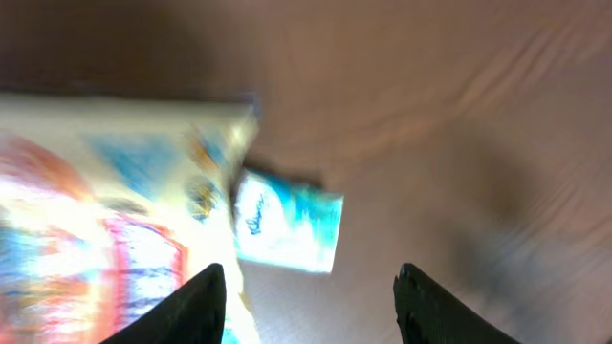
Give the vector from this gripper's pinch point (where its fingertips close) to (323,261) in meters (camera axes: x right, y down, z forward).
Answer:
(0.012, 0.027, 0.118)

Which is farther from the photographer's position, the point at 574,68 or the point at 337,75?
the point at 574,68

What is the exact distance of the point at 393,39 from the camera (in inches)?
11.06

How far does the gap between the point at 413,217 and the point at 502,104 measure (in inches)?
7.01

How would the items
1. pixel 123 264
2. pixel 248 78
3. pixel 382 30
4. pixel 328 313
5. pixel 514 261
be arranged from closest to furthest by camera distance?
pixel 123 264 < pixel 248 78 < pixel 328 313 < pixel 382 30 < pixel 514 261

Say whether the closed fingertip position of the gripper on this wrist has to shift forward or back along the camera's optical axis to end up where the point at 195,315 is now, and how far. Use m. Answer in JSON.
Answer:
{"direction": "back", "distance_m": 0.018}

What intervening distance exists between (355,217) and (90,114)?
0.20m

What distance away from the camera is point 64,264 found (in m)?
0.15

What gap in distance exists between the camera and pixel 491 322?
334mm

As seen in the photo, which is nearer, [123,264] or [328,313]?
[123,264]

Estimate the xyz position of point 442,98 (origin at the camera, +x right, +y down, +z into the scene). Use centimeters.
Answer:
(13.3, -7.3, 30.6)

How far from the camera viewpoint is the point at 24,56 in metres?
0.17

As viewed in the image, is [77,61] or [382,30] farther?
[382,30]

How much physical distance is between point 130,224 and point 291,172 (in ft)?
0.38

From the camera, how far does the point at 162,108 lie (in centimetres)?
15.0

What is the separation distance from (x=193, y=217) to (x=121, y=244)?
0.05 m

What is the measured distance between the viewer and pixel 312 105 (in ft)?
0.81

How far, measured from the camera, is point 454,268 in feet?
1.02

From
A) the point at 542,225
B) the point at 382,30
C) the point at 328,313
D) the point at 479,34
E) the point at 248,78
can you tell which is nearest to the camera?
the point at 248,78

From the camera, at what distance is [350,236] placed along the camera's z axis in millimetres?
259

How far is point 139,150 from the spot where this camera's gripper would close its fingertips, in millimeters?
96

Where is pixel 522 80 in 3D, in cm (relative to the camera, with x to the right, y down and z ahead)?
(25.3, -10.8, 36.2)

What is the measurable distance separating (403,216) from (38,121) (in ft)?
0.85

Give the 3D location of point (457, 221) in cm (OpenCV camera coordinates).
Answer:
(15.1, 4.9, 31.3)

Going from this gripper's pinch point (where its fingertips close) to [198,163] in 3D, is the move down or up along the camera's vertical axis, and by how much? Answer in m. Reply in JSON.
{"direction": "up", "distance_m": 0.038}

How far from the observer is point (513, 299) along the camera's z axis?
1.151 feet
